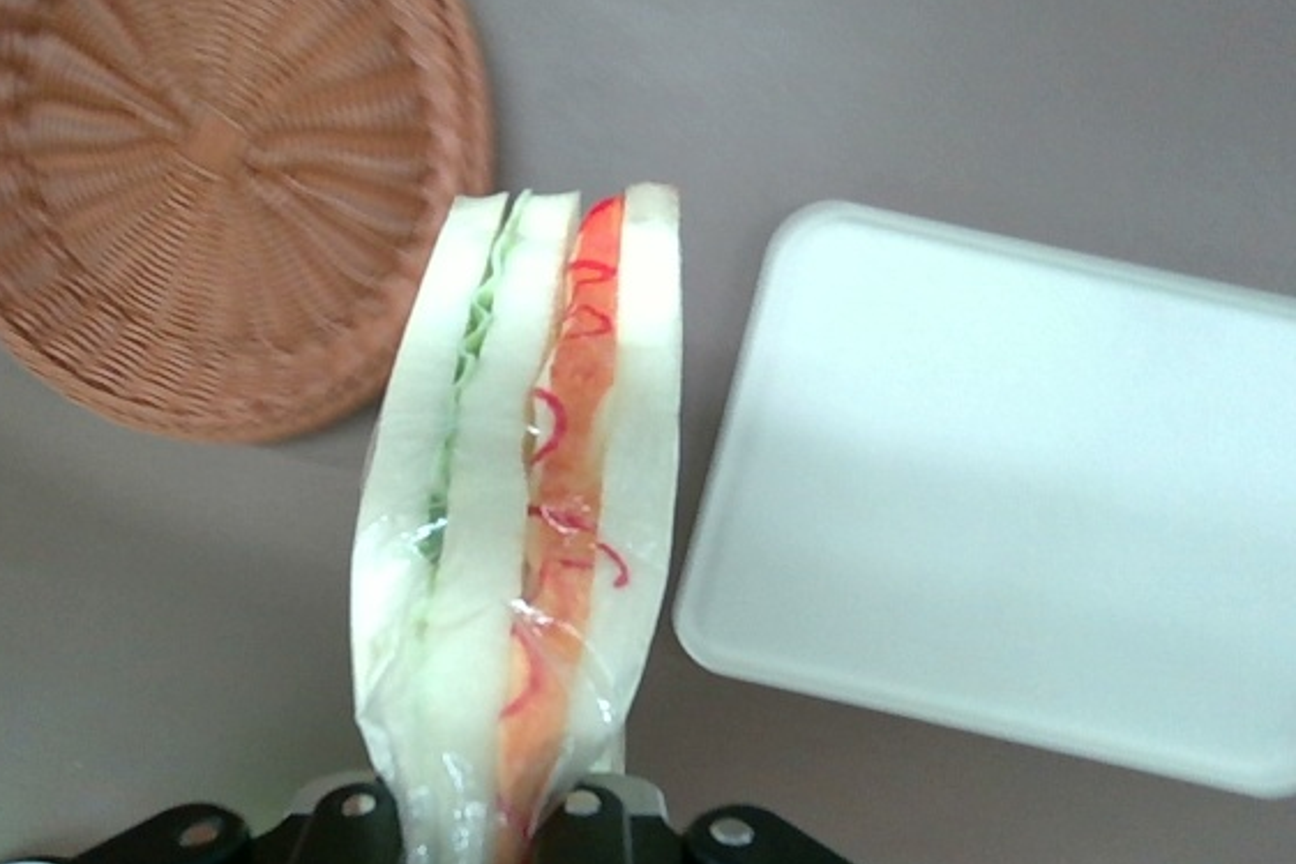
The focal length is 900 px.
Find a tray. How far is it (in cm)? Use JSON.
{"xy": [1020, 514], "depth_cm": 48.5}
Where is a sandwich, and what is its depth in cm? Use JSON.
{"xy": [524, 574], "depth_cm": 13.3}
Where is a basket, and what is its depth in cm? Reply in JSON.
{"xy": [192, 144], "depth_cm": 45.9}
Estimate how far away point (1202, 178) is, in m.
0.434
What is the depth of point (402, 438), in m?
0.151
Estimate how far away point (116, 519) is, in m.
0.537
